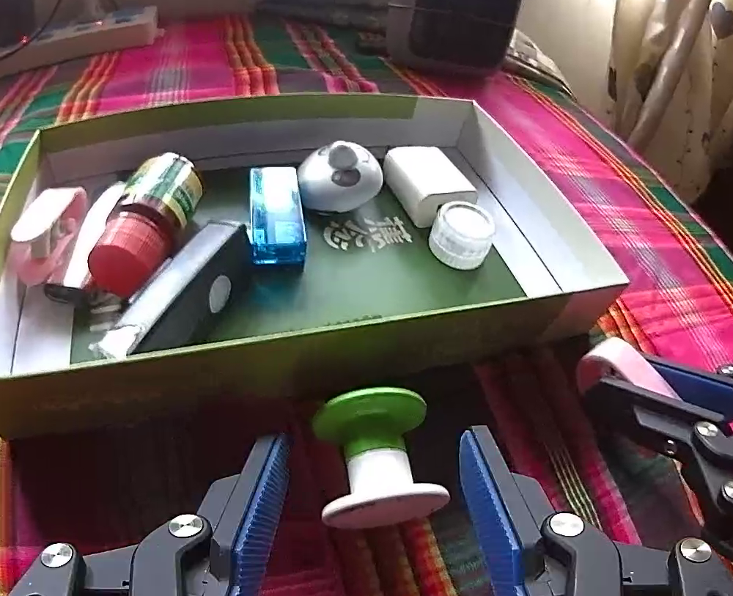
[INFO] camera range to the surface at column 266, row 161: 223 millimetres
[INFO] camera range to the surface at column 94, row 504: 106 millimetres
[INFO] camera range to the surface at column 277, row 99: 210 millimetres
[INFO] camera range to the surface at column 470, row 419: 151 millimetres
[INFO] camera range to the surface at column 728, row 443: 95 millimetres
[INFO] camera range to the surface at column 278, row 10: 437 millimetres
